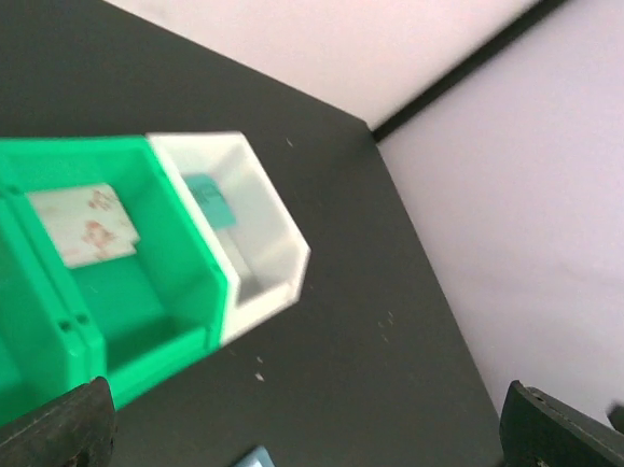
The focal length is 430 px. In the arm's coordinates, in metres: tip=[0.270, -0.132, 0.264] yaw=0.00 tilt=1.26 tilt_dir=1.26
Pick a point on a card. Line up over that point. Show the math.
Card: pixel (87, 225)
Going straight down, the gripper lands: below the image
Offset right in the image ≈ -0.033 m
Offset up in the image ≈ 0.196 m
Image right, in the arm's axes = (cos(yaw), sin(yaw)) = (cos(0.00), sin(0.00)) = (1.000, 0.000)
Image up, in the arm's axes = (-sin(yaw), cos(yaw)) = (0.000, 1.000)
Move = offset right × image right + offset up × image up = -0.033 × (1.000, 0.000) + 0.196 × (0.000, 1.000) = (-0.033, 0.196) m
Goal = tip + move = (0.270, -0.132) + (-0.033, 0.196) = (0.237, 0.064) m
Length of the move = √((-0.033)² + 0.196²) = 0.199 m
Lined up already (within 0.02 m)? 0.199 ≥ 0.02, so no
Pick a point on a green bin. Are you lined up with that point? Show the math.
Green bin: pixel (155, 301)
Going straight down, the gripper lands: below the image
Offset right in the image ≈ 0.045 m
Offset up in the image ≈ 0.171 m
Image right, in the arm's axes = (cos(yaw), sin(yaw)) = (cos(0.00), sin(0.00)) = (1.000, 0.000)
Image up, in the arm's axes = (-sin(yaw), cos(yaw)) = (0.000, 1.000)
Move = offset right × image right + offset up × image up = 0.045 × (1.000, 0.000) + 0.171 × (0.000, 1.000) = (0.045, 0.171) m
Goal = tip + move = (0.270, -0.132) + (0.045, 0.171) = (0.315, 0.039) m
Length of the move = √(0.045² + 0.171²) = 0.177 m
Lined up (within 0.02 m)? 0.177 ≥ 0.02, so no
